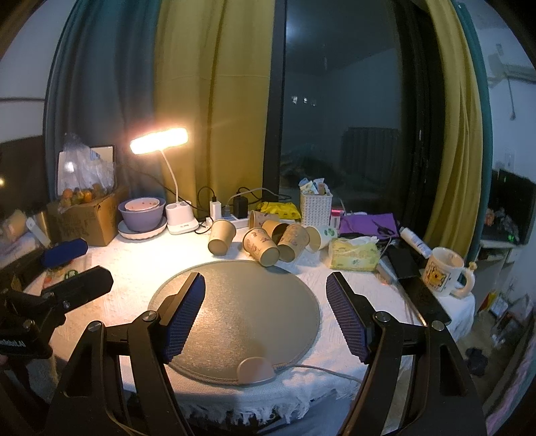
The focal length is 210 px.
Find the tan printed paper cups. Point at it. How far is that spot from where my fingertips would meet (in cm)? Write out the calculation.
Where the fingertips would meet: pixel (267, 276), depth ≈ 12.9 cm
Tan printed paper cups: pixel (261, 248), depth ≈ 46.2 cm
Ahead = object depth − fingertip depth = 46.2 − 12.9 = 33.3 cm
Right of the fingertips ≈ -1.0 cm
Down from the fingertips ≈ 2.7 cm
Total distance = √(ahead² + right² + down²) = √(33.3² + (-1.0)² + 2.7²) = 33.4 cm
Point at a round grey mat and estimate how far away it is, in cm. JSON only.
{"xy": [234, 315], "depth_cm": 32.8}
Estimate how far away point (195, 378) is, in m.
0.207
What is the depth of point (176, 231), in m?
0.611
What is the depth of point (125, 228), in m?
0.559
